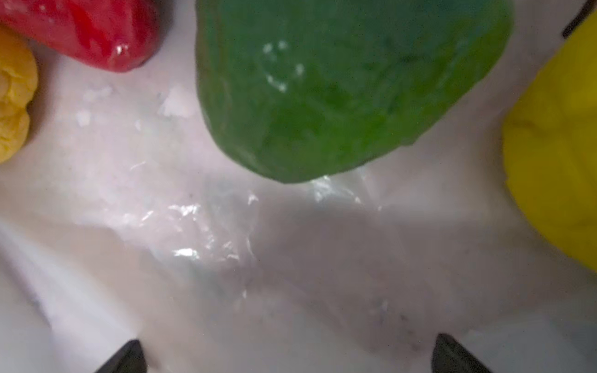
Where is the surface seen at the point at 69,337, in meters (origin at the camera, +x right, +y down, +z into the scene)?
(-0.094, 0.057, 0.124)

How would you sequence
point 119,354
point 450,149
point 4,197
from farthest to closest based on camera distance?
1. point 4,197
2. point 450,149
3. point 119,354

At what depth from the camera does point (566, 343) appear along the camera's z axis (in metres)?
0.102

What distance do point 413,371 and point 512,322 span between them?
3.5 cm

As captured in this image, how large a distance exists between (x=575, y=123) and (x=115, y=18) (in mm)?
126

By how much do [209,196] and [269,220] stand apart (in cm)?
2.4

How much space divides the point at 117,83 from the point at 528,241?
155mm

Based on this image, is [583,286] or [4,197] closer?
[583,286]

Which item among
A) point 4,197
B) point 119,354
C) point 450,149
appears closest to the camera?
point 119,354

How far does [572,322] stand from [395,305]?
0.172 feet

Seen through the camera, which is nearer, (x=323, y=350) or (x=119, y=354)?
(x=119, y=354)

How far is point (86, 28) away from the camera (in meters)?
0.094

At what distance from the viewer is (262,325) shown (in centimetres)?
11.4

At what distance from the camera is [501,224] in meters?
0.103

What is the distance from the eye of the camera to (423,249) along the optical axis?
4.20 inches

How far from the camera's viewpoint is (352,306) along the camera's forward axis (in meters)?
0.110

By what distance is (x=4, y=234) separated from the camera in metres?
0.127

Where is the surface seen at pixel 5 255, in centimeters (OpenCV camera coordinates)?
(-12.6, 2.7, 12.8)

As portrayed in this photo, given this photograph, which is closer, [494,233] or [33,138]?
[494,233]

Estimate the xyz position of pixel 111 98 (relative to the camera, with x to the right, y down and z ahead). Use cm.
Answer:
(-7.5, -3.3, 12.0)

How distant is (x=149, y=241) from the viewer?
0.119m

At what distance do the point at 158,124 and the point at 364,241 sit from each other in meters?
0.087

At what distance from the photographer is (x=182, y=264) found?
0.118 meters
